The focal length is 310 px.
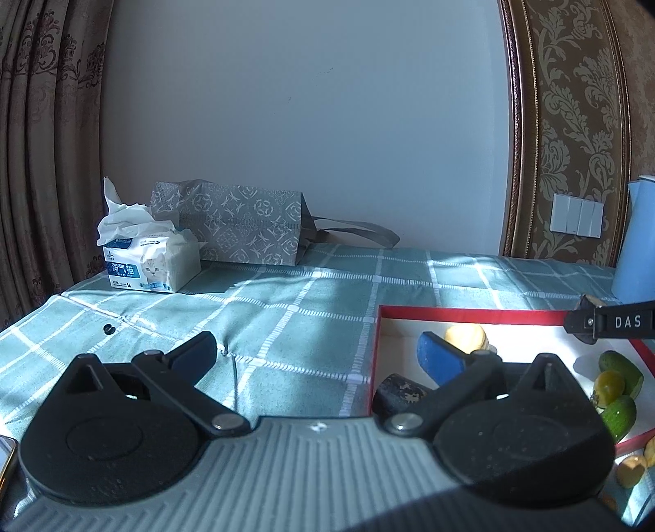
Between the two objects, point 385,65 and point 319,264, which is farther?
point 385,65

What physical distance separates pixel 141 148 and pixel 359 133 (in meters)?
0.689

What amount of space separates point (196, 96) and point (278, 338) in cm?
76.5

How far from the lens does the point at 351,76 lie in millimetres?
637

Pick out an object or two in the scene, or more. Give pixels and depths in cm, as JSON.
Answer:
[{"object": "dark roll", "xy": [399, 393], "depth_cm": 18.3}, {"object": "grey patterned bag", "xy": [242, 221], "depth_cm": 48.9}, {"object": "tissue pack", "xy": [147, 266], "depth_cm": 37.8}]

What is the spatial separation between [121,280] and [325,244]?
14.98 inches

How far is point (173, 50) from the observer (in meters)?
0.703

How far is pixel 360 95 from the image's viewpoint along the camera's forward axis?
2.121ft

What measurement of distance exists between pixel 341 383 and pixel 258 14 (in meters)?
0.884

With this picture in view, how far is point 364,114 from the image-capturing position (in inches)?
25.93

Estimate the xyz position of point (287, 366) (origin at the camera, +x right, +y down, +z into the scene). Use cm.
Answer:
(-2.8, 9.8, 26.6)

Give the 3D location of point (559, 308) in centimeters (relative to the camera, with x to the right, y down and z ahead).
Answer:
(35.2, 7.1, 33.5)

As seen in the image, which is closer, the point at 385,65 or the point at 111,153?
the point at 385,65

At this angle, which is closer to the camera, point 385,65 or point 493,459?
point 493,459

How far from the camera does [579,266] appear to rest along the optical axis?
0.466 meters

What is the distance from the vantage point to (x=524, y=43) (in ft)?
1.423

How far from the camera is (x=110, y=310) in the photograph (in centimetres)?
33.5

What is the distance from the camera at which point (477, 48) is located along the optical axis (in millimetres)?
525
